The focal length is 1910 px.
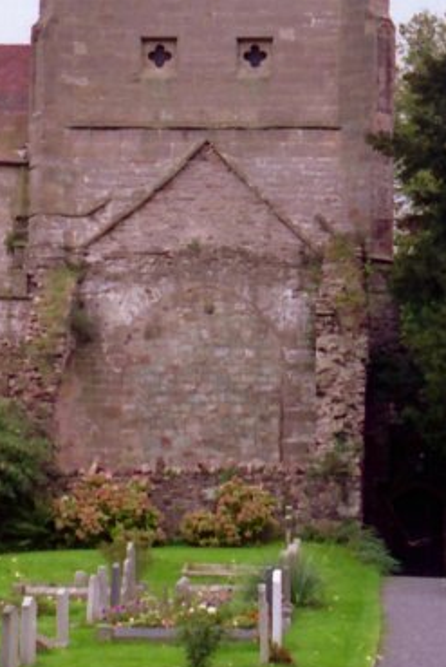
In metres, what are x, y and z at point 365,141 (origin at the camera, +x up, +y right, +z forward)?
(4.19, 3.12, 41.84)

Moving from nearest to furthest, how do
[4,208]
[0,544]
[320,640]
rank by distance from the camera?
[320,640], [0,544], [4,208]

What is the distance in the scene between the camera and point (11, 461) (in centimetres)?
3691

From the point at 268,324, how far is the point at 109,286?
360cm

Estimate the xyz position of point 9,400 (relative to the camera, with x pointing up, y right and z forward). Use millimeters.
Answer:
(-1372, -4373, 39285)

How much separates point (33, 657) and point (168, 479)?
18.9 metres

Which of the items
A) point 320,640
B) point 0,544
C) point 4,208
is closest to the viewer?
point 320,640

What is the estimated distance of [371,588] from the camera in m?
30.2

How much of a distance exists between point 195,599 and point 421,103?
16.5 meters

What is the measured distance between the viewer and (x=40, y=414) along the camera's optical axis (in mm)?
40449

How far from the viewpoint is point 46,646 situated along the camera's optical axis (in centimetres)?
2329

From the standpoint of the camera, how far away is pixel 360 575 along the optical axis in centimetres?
3235

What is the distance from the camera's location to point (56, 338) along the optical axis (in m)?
40.8

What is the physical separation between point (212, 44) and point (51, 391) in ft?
28.9

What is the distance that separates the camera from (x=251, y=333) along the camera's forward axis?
41357mm

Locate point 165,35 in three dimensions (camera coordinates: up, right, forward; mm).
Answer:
(6748, -1304, 43085)

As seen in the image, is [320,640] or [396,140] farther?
[396,140]

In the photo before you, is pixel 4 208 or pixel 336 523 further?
pixel 4 208

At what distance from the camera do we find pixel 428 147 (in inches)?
1509

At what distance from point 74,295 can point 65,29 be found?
6222mm

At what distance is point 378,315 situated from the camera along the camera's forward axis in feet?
138

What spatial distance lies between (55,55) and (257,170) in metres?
5.33
